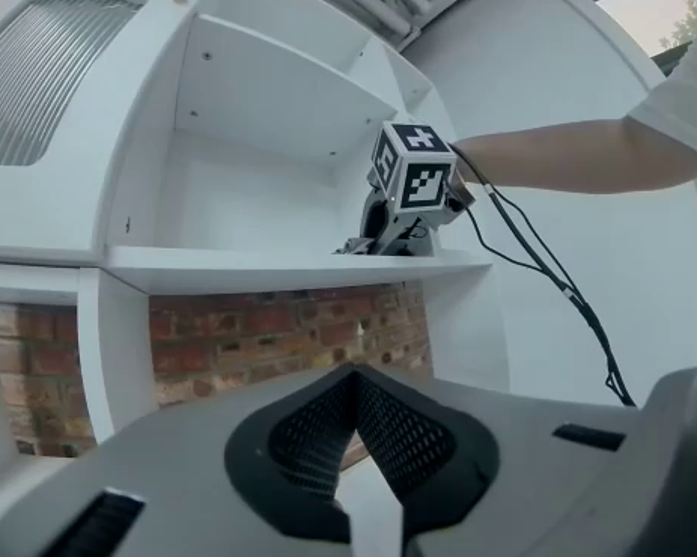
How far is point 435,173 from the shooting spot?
0.205 m

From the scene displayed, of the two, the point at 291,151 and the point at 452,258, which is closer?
the point at 452,258

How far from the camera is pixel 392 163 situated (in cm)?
20.6

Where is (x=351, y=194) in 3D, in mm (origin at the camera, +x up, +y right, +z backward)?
(197, 6, -512)

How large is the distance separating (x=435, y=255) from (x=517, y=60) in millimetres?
1066

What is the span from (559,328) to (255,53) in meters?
0.896

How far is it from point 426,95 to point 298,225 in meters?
0.660

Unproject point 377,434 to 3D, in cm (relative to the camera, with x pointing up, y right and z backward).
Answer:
(-7.0, 1.2, -9.3)

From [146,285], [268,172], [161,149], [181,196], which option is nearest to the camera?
[146,285]

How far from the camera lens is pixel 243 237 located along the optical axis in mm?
407

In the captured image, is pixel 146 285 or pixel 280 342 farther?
pixel 280 342

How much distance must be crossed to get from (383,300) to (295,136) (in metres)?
0.529

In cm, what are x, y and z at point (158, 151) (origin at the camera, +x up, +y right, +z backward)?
(17.4, -27.7, -24.2)

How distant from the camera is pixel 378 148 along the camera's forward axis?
0.231 m

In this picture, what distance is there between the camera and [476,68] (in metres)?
0.699

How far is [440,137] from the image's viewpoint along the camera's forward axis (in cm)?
20.5

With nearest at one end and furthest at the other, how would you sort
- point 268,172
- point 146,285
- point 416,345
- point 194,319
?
point 146,285 → point 194,319 → point 268,172 → point 416,345

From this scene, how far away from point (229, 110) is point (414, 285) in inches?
30.65

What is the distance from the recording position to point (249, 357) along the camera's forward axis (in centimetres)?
45.2

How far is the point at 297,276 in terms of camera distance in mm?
251

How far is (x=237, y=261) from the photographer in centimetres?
17.1

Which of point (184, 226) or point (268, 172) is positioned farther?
point (268, 172)

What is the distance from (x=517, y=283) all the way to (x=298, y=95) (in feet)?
2.290
